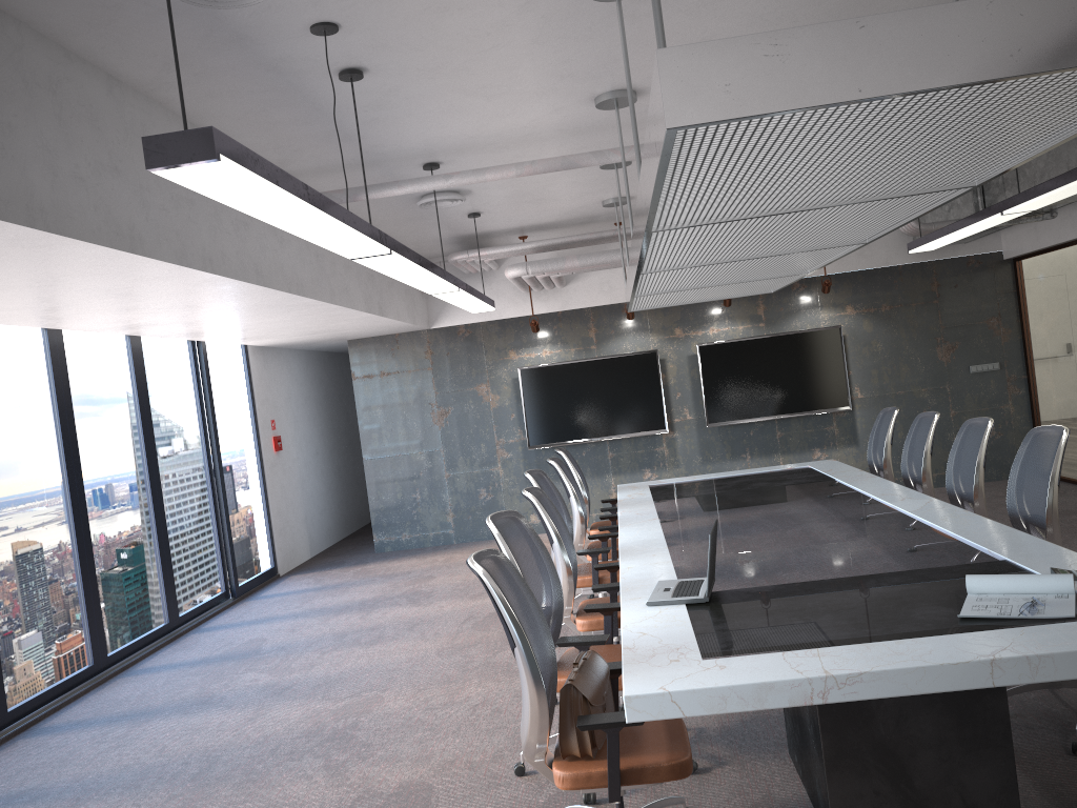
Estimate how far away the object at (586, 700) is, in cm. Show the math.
Edges: (586, 650), (586, 758)
Actual size: about 37.7 cm
Size in pixels = 758 - 650 = 108 px
Focal length: about 930 px
Distance = focal length * actual size / size in pixels = 930 * 37.7 / 108 = 324.6 cm
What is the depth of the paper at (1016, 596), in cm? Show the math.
Edges: (966, 596), (1074, 596)
Actual size: about 37.7 cm
Size in pixels = 1074 - 966 = 108 px
Distance = focal length * actual size / size in pixels = 930 * 37.7 / 108 = 324.6 cm
